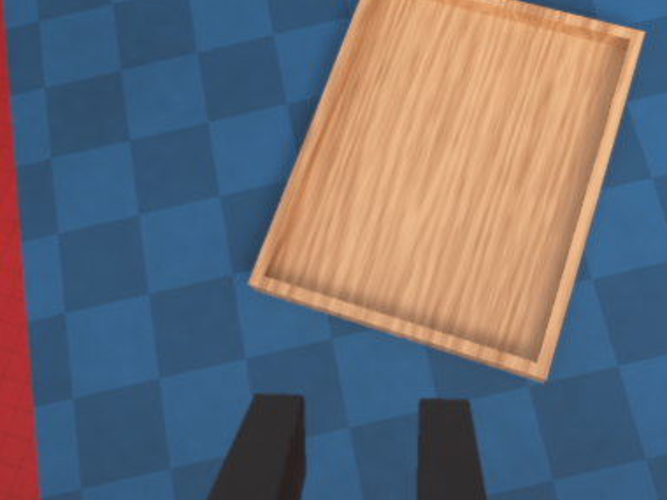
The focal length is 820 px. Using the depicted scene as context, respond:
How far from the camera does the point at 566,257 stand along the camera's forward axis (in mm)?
352

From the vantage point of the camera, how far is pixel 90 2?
1.413 ft

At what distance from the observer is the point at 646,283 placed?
1.137 feet

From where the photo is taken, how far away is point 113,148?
0.41 meters

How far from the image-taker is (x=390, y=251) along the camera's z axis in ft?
1.20

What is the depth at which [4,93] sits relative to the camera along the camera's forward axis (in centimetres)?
42.4
